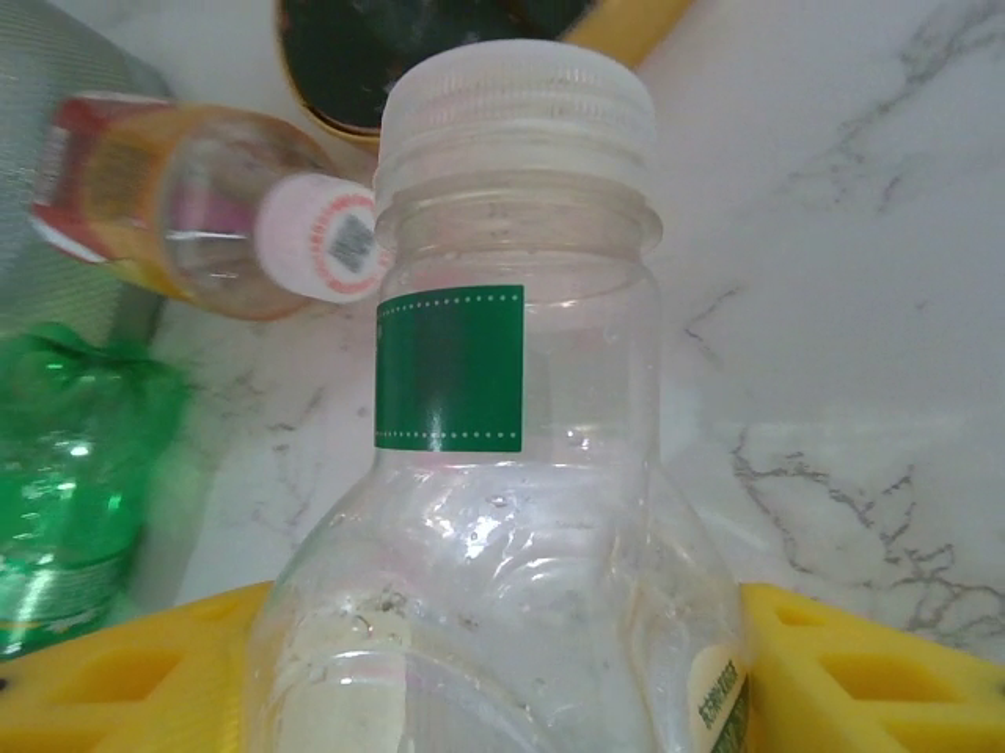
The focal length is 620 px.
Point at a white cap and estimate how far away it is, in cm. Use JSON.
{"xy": [316, 247], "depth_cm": 14.3}
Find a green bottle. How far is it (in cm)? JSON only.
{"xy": [88, 414], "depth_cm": 20.4}
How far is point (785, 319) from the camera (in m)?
0.118
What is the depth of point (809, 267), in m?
0.117
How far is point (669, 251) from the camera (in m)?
0.133
